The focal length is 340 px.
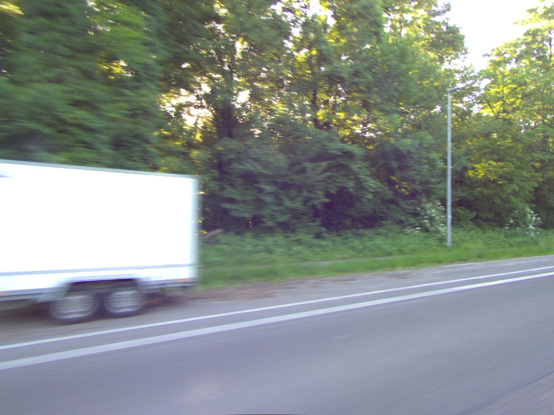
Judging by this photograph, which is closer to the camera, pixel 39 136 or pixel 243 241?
pixel 39 136

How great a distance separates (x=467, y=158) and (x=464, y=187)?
1862 mm

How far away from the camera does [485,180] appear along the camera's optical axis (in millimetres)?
23992

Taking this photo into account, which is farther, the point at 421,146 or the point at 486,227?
the point at 486,227

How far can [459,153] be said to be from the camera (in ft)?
76.6

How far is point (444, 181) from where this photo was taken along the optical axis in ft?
71.6

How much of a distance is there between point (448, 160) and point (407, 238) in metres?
8.42

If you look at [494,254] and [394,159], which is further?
[394,159]

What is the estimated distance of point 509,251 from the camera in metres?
15.8

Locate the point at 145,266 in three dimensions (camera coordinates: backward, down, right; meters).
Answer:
(-5.62, 0.95, -2.20)

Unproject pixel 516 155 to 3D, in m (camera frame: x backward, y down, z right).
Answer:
(-24.53, -3.49, 16.88)

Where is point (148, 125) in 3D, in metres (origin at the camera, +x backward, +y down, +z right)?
(-13.39, -3.15, -5.11)

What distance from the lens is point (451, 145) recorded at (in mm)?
23251

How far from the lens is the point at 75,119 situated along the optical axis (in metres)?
9.58

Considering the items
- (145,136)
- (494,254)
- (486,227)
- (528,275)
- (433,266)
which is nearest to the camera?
(528,275)

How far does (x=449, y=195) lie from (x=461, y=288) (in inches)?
687

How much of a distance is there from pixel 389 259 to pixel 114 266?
9.27m

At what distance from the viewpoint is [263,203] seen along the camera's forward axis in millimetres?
18170

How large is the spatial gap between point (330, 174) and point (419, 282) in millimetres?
9529

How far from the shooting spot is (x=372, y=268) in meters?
10.6

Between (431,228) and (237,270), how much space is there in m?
15.2

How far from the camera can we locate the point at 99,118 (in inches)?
400

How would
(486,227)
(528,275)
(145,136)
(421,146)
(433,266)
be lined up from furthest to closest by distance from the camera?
(486,227) > (421,146) > (145,136) > (433,266) > (528,275)
